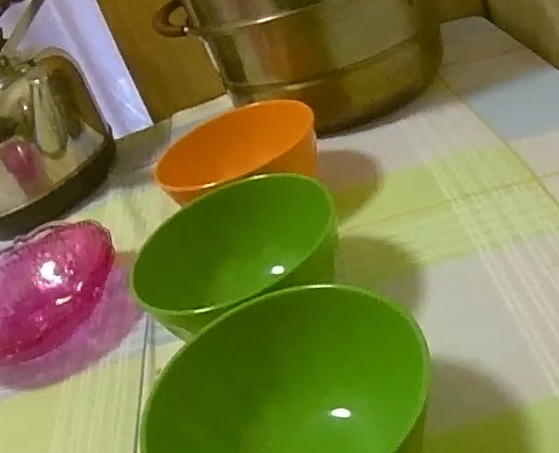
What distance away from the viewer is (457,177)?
0.541 metres

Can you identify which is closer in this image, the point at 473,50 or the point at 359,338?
the point at 359,338

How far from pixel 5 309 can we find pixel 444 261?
0.419 metres

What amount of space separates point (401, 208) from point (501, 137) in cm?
13.3

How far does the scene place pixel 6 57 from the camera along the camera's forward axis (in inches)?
27.33

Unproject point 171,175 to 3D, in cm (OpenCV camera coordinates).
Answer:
(-9.9, -4.8, 58.4)

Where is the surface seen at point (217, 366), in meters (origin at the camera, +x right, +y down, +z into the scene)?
(-0.035, 0.078, 0.353)

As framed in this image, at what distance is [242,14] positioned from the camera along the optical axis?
2.040 feet

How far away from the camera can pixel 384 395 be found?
1.062ft

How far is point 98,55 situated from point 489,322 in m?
1.531

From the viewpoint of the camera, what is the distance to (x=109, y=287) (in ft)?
1.974

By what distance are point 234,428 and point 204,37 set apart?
0.463m

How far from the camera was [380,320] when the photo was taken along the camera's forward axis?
12.67 inches

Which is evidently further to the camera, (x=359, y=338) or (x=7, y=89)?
(x=7, y=89)

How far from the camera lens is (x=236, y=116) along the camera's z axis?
2.050 ft

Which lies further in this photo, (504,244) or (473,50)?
(473,50)

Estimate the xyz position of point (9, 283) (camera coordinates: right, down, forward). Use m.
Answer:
(-0.275, 0.047, 0.613)

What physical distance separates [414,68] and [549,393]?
0.421 metres

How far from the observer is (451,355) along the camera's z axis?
380 mm

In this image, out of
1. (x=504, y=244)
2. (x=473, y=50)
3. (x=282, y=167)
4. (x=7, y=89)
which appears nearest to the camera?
(x=504, y=244)

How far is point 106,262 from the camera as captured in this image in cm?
54.5

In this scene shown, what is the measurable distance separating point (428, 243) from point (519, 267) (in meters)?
0.078

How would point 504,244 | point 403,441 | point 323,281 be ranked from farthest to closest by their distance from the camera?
point 504,244 > point 323,281 > point 403,441
